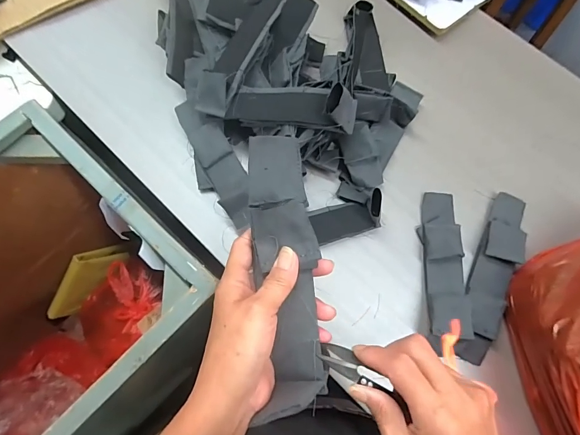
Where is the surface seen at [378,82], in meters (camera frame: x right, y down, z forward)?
(0.136, -0.207, 0.551)

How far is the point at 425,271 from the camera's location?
472 millimetres

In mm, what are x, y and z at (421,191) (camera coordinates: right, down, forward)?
(194, -38, 527)

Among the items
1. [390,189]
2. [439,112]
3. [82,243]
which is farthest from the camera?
[82,243]

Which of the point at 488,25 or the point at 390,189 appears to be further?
the point at 488,25

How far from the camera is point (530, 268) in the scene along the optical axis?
451 mm

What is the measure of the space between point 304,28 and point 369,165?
22.1 cm

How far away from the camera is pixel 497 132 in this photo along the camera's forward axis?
1.841ft

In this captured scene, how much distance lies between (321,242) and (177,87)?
12.70 inches

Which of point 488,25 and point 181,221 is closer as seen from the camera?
point 181,221

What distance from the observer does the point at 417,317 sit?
46.6cm

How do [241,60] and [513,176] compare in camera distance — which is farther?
[513,176]

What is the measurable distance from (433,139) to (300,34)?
10.08 inches

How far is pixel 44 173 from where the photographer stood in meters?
0.678

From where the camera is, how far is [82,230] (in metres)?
0.893

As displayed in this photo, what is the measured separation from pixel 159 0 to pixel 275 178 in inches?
19.45

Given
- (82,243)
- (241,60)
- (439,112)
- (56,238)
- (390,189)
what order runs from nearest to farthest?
(241,60) → (390,189) → (439,112) → (56,238) → (82,243)

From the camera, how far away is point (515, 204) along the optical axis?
0.510 meters

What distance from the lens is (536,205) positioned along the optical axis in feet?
1.671

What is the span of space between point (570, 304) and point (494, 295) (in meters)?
0.093

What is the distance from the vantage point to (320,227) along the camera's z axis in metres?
0.481

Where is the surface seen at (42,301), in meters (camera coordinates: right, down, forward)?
(-0.684, 0.232, 0.993)

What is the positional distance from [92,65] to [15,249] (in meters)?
0.443
